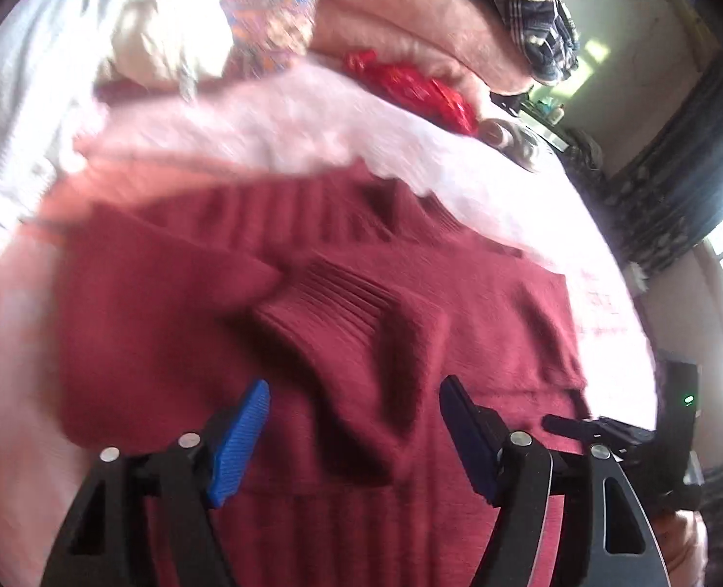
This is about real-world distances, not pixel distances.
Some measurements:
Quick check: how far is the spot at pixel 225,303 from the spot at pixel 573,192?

The Euclidean distance from the spot at pixel 225,303 to the spot at pixel 573,192 measures 92.2 centimetres.

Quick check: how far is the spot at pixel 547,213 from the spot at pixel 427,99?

The Euclidean distance from the spot at pixel 547,213 to the spot at pixel 427,99 measures 31.7 centimetres.

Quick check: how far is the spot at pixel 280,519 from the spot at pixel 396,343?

The Euclidean distance from the spot at pixel 280,519 to the spot at pixel 396,343 measures 13.7 centimetres.

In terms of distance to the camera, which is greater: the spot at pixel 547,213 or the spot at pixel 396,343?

Of the spot at pixel 547,213 and the spot at pixel 396,343, the more distant from the viewpoint is the spot at pixel 547,213.

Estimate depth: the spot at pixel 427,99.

The distance between the lens and the spot at pixel 427,99 is 47.2 centimetres.

